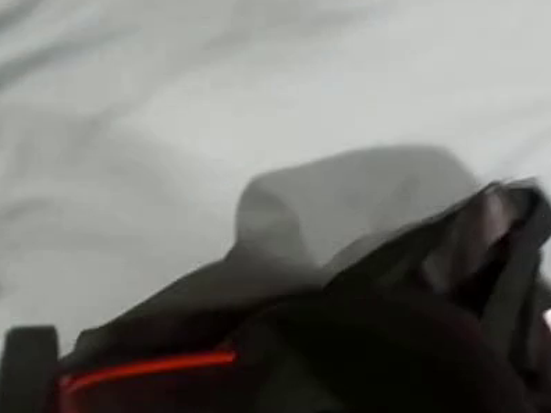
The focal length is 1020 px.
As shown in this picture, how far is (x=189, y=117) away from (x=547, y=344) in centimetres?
20.5

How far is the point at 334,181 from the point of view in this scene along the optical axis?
506mm

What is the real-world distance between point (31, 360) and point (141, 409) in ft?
1.251

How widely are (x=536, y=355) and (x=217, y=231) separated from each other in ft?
0.538

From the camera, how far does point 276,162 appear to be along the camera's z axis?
19.51 inches

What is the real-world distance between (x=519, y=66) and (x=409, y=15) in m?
0.060

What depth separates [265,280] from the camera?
20.58 inches

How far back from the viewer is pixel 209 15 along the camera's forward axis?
1.508 feet

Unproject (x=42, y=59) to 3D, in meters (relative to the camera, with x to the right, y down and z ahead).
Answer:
(-0.106, -0.067, 0.456)

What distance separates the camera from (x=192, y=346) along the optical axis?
0.529 m

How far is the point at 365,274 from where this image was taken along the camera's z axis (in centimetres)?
51.2

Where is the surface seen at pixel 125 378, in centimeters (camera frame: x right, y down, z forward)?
(-7.4, 8.5, 49.2)

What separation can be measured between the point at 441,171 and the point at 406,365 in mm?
103

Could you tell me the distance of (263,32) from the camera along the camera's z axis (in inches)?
18.41

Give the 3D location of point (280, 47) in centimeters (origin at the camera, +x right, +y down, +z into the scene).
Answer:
(0.1, -7.2, 47.1)

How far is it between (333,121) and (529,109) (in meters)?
0.094

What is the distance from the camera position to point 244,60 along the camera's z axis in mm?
471

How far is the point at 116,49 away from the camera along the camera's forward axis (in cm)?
45.9
